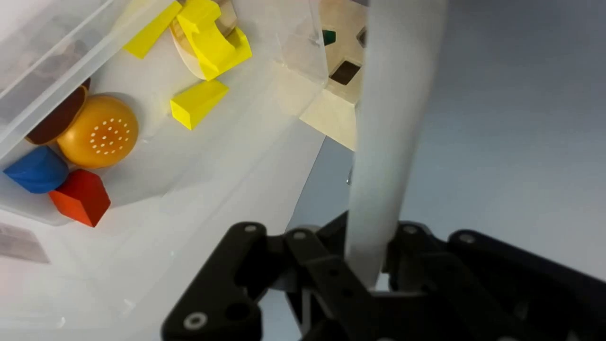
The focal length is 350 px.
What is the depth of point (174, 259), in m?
0.564
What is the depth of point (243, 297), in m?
0.092
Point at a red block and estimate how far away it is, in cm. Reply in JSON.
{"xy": [81, 199], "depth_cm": 31.3}
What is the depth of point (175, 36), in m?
0.331
